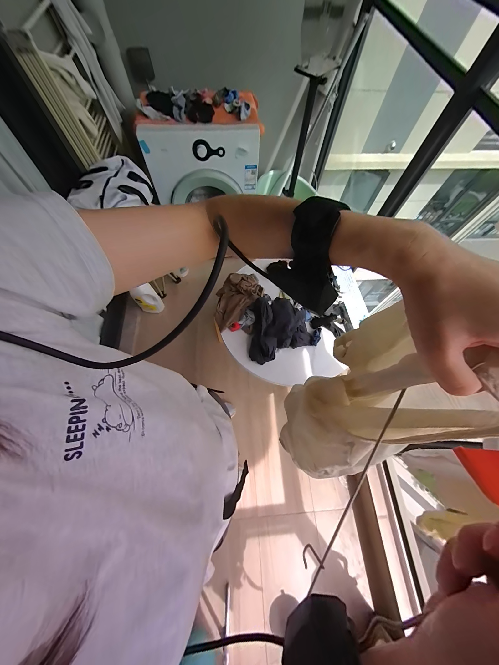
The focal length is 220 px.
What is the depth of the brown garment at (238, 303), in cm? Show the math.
Endpoints: (257, 277), (215, 322)
True size ≈ 33.2 cm
Apparent size = √((257 − 215)² + (322 − 277)²) = 62 px
Depth = focal length × true size / apparent size = 220 × 33.2 / 62 = 117.8 cm
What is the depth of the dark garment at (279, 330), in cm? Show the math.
Endpoints: (250, 333), (318, 333)
True size ≈ 34.3 cm
Apparent size = 318 − 250 = 68 px
Depth = focal length × true size / apparent size = 220 × 34.3 / 68 = 111.0 cm
